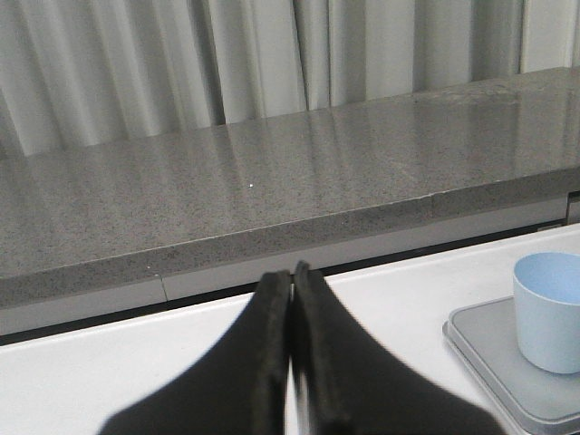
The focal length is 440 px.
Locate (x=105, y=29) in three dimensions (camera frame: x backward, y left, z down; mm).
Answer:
(-1044, 431, -391)

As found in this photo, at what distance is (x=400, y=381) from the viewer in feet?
0.219

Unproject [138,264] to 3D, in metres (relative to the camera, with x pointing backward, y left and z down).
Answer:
(-0.564, 0.193, 0.084)

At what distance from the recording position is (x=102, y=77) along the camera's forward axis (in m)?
1.084

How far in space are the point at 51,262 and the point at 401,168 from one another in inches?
20.12

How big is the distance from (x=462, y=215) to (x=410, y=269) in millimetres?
107

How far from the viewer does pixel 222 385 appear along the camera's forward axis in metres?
0.067

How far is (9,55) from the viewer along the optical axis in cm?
100.1

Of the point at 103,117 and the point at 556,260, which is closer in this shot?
the point at 556,260

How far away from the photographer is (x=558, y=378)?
37.7 centimetres

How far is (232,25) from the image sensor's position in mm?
1086

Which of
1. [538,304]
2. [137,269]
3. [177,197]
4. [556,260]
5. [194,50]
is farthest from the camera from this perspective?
[194,50]

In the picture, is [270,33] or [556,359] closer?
[556,359]

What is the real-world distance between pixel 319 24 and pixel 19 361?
0.924 metres

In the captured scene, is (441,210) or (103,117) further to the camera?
(103,117)

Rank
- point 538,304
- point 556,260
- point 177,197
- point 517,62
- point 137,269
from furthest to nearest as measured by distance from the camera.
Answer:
point 517,62 → point 177,197 → point 137,269 → point 556,260 → point 538,304

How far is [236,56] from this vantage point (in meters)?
1.115

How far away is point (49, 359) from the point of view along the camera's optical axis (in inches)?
21.13

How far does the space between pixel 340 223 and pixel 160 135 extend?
2.293ft

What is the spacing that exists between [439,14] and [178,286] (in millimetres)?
1009

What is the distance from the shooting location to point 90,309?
58.1 cm

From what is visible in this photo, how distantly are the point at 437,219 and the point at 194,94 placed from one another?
0.728m

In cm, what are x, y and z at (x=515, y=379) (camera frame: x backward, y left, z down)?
(-38.3, -19.2, 15.5)
